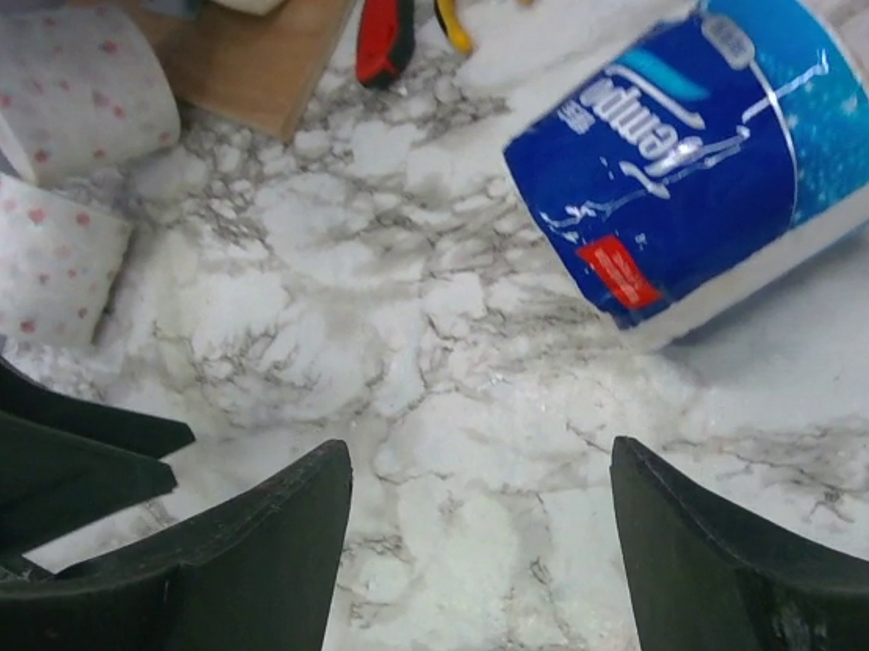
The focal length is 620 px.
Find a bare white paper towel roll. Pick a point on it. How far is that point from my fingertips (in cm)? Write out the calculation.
Where the fingertips would meet: at (478, 454), depth: about 14.9 cm
Bare white paper towel roll: at (63, 248), depth: about 46.7 cm
Ahead = object depth - fingertip depth = 46.7 - 14.9 = 31.8 cm
Right of the fingertips: about -33.3 cm
Down from the fingertips: about -11.6 cm
Total distance = sqrt(ahead^2 + right^2 + down^2) = sqrt(31.8^2 + (-33.3)^2 + (-11.6)^2) = 47.5 cm
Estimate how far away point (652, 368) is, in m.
0.30
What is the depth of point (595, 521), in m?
0.30
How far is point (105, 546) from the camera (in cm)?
48.0
